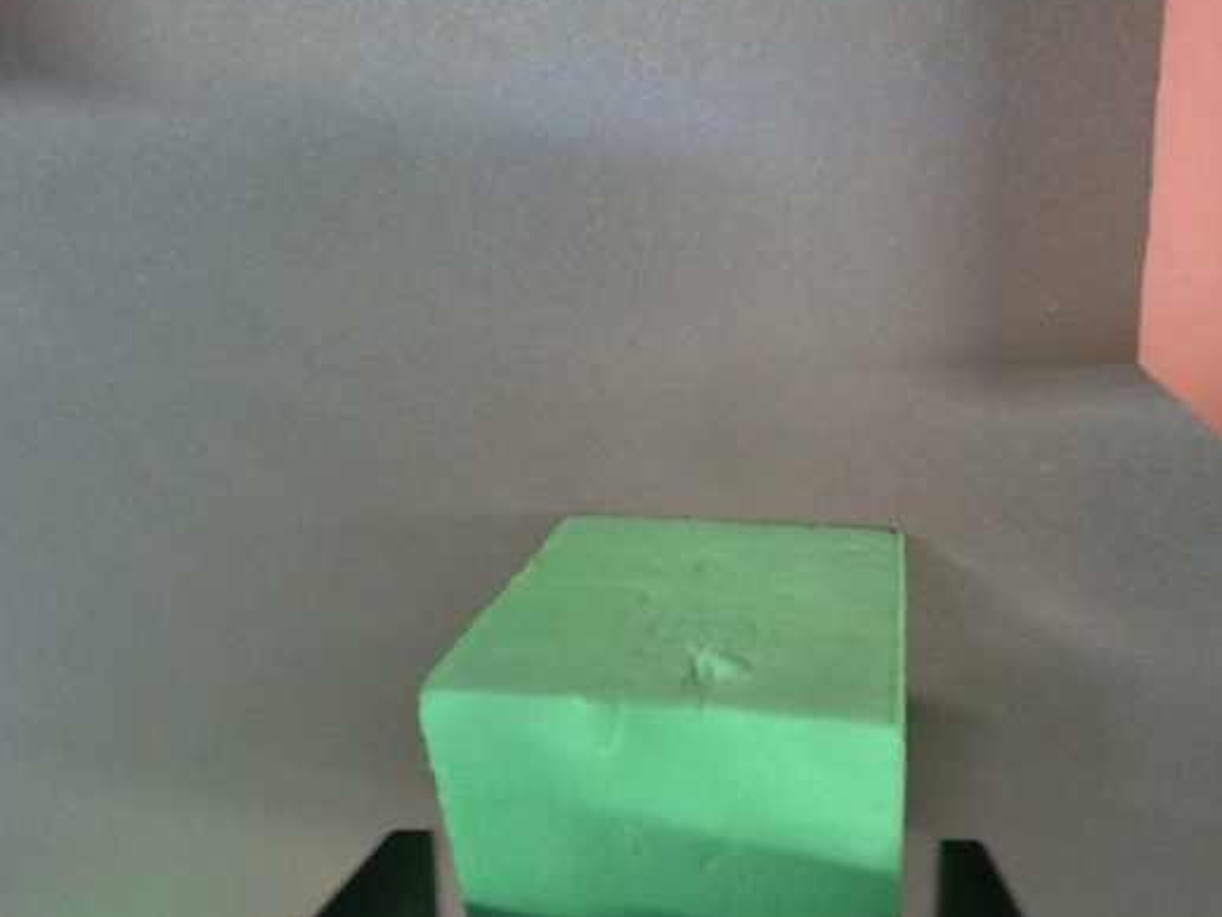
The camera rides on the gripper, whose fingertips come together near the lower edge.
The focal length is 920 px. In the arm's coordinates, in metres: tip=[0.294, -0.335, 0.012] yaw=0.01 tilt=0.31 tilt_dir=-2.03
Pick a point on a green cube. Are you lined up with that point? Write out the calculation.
Green cube: at (691, 769)
Going straight down, the gripper lands at: (687, 890)
Error right in the image ≈ 0.011 m
Error up in the image ≈ 0.054 m
Image right, in the arm's axes = (cos(yaw), sin(yaw)) = (cos(0.01), sin(0.01)) = (1.000, 0.010)
Image up, in the arm's axes = (-sin(yaw), cos(yaw)) = (-0.010, 1.000)
Move = error right · image right + error up · image up = 0.011 · (1.000, 0.010) + 0.054 · (-0.010, 1.000) = (0.010, 0.054) m
New position = tip + move = (0.294, -0.335) + (0.010, 0.054) = (0.304, -0.281) m
Length of the move = √(0.010² + 0.054²) = 0.055 m
Lined up (within 0.02 m)? 0.055 ≥ 0.02, so no
